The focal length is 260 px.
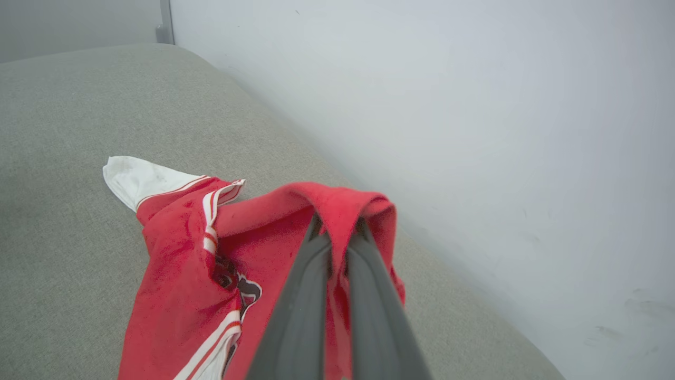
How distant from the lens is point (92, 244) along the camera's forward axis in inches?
11.07

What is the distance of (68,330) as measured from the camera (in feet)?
0.762

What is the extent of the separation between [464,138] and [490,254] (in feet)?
0.801

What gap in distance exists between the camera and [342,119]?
1.970 feet

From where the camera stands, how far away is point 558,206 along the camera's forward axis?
40.2 centimetres

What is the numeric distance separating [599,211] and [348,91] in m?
0.482

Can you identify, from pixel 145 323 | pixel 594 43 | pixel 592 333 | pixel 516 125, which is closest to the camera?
pixel 145 323

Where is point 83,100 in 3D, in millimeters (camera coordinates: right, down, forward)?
(-421, -144, 406)

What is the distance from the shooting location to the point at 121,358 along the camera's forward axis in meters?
0.229

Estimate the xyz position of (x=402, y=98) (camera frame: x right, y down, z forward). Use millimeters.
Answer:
(127, -170, 490)

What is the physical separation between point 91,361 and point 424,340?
36.0cm

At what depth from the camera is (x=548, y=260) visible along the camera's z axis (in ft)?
1.460

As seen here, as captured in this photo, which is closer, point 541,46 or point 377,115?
point 541,46

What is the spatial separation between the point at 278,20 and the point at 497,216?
63.7cm

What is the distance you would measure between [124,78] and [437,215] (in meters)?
0.682

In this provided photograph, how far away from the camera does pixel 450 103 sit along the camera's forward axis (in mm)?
441

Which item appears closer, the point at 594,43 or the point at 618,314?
the point at 594,43

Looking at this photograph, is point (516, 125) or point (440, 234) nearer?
point (516, 125)

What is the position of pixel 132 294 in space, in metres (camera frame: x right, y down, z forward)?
(-0.216, 0.114, 0.264)

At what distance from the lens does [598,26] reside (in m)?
0.294

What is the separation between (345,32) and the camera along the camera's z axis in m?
0.506

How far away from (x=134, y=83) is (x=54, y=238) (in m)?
0.327

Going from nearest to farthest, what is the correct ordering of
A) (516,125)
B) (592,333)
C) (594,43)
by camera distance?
(594,43), (516,125), (592,333)
